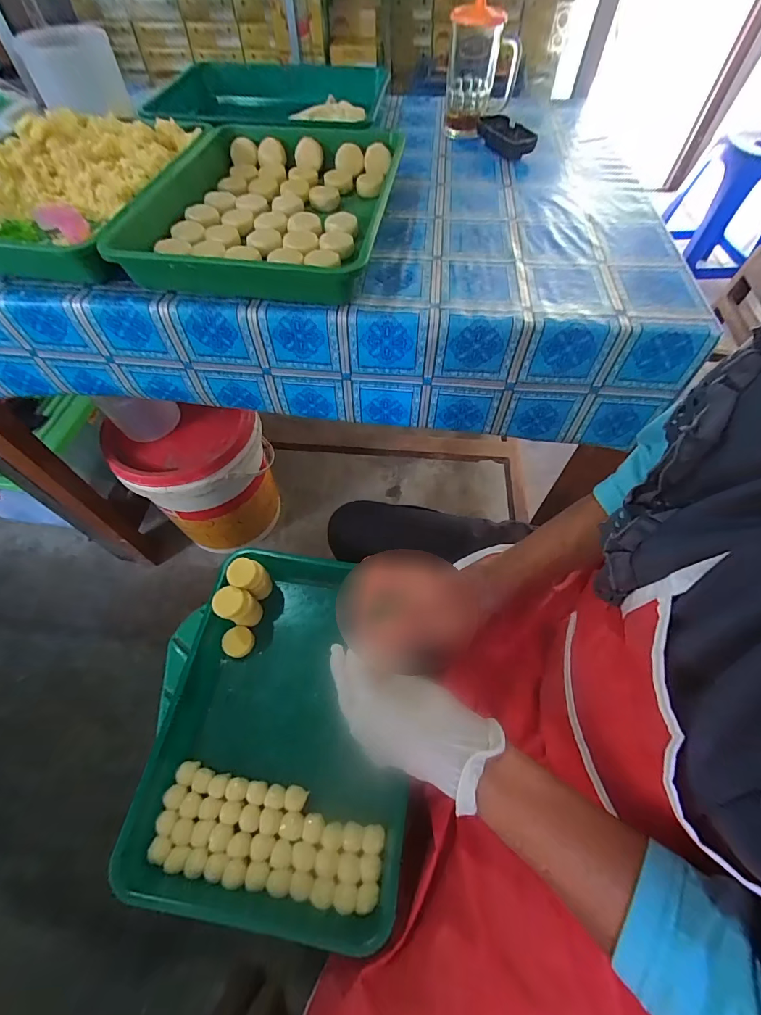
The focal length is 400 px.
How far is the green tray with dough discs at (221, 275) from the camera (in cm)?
49.7
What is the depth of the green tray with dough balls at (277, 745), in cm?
46.5
